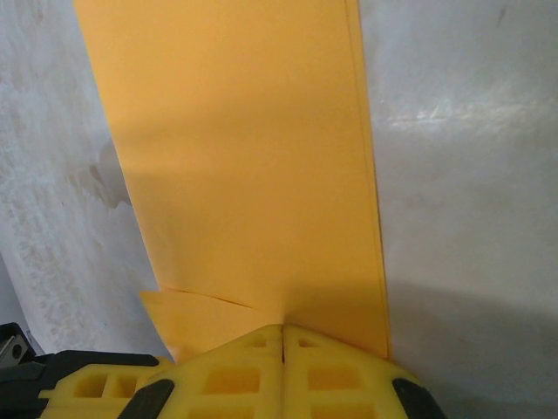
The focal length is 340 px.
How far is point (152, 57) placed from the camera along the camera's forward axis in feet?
0.321

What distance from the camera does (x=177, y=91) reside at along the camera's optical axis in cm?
9.4

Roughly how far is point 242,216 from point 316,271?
2.5 cm

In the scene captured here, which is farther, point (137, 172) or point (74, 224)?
point (74, 224)

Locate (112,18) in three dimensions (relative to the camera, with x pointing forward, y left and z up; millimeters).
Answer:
(106, 52, 61)

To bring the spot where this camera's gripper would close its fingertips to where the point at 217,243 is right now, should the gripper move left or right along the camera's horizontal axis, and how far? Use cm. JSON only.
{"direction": "left", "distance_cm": 1.9}

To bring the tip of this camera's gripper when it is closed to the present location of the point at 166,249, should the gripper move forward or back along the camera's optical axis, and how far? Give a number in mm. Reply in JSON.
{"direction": "forward", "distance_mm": 34}

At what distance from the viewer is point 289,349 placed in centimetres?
7.5

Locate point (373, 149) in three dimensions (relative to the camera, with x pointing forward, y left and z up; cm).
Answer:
(6.1, -1.7, 1.1)

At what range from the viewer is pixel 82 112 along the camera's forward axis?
0.146m

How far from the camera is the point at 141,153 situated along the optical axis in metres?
0.119

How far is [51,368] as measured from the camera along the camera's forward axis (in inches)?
4.99

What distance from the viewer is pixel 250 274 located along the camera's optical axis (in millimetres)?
96

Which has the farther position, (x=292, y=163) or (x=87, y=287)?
(x=87, y=287)

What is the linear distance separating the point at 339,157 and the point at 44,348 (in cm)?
60.0

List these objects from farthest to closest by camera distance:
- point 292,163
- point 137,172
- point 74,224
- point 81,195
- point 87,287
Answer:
point 87,287, point 74,224, point 81,195, point 137,172, point 292,163

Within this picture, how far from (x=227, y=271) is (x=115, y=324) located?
0.468 feet

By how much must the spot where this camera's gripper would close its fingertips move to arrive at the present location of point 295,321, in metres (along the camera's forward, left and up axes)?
(-0.004, -0.004, 0.007)

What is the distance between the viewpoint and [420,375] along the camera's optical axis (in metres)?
0.068

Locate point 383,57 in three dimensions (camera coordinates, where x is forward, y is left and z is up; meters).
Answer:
(0.055, -0.017, 0.025)

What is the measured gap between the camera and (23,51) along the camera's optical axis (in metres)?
0.177

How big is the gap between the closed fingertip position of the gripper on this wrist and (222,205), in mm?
41

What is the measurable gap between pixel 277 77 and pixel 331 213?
0.030 metres

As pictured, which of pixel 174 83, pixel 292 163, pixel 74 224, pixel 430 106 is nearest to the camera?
pixel 430 106

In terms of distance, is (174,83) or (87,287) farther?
(87,287)
